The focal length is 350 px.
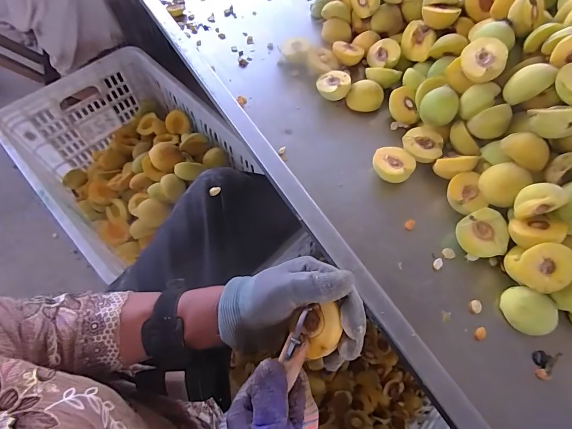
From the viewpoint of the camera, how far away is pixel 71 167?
0.97m

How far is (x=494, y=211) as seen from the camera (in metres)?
0.45

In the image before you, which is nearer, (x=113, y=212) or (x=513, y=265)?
(x=513, y=265)

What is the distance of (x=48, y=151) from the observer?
2.938 feet

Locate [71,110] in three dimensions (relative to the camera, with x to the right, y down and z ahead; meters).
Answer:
(-0.527, -0.257, 0.877)

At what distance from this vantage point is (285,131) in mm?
579

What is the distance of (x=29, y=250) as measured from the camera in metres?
0.95

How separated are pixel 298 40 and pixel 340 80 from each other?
0.488 ft

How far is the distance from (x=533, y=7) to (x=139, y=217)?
2.551ft

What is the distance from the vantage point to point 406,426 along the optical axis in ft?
1.88

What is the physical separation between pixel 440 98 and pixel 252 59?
0.35 m

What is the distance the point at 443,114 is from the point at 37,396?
0.57m

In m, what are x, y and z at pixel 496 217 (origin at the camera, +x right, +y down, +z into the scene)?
(0.275, 0.004, 0.445)

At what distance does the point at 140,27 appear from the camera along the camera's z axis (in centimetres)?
111.6

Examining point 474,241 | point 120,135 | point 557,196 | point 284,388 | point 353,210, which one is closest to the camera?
point 284,388

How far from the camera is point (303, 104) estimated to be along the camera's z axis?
609 mm

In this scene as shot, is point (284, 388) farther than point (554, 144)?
No

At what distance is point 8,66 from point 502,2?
1.41 meters

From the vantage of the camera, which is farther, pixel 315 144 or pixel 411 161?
pixel 315 144

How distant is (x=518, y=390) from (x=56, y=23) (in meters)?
1.20

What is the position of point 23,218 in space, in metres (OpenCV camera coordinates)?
(-0.730, 0.011, 0.998)

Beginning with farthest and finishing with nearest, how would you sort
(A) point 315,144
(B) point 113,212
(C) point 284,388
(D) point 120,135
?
(D) point 120,135
(B) point 113,212
(A) point 315,144
(C) point 284,388

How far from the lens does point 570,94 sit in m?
0.42
